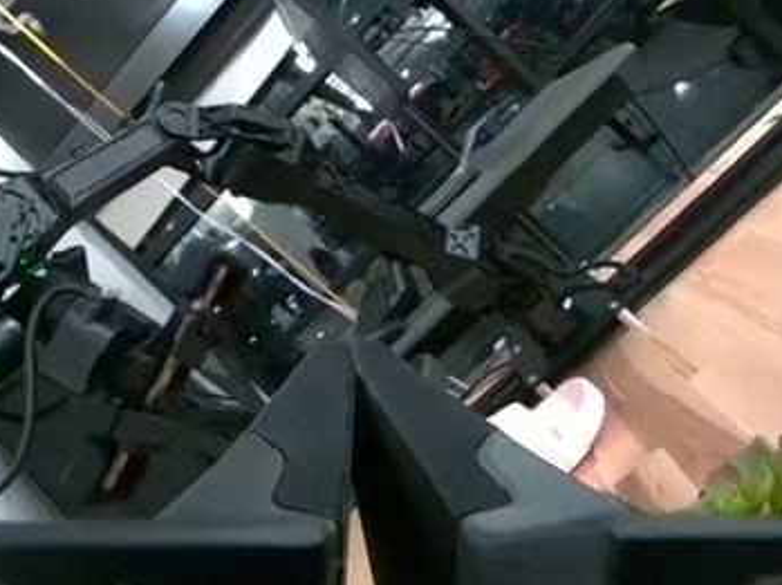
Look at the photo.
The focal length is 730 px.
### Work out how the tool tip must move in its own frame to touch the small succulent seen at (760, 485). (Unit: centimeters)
right 18.2, then down 14.0, then forward 14.4

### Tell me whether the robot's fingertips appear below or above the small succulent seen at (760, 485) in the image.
Above

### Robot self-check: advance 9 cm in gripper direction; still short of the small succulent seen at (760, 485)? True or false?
True

